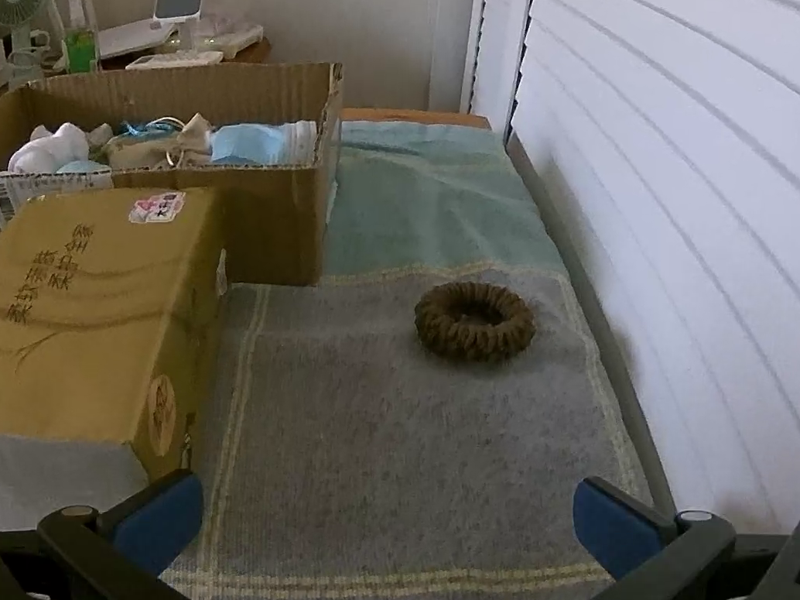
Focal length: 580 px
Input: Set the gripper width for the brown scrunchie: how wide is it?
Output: 4.7 centimetres
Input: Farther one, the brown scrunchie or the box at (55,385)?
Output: the brown scrunchie
